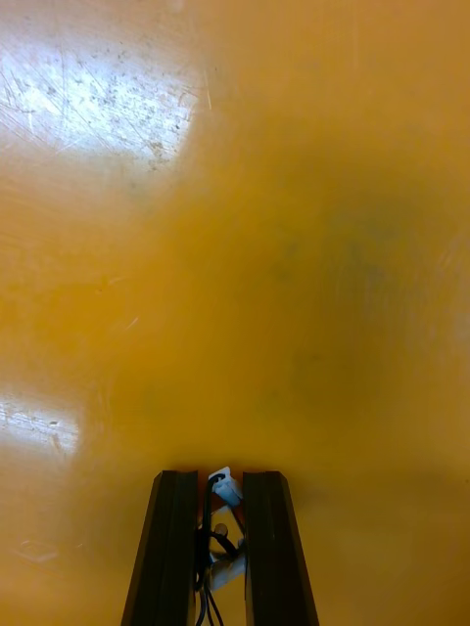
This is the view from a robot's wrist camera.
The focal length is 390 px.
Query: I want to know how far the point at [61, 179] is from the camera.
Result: The depth is 80 mm.
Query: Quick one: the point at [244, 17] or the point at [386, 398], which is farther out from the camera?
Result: The point at [386, 398], by depth.
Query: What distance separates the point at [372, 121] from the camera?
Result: I'd say 79 mm.
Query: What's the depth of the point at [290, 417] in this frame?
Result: 96 mm.
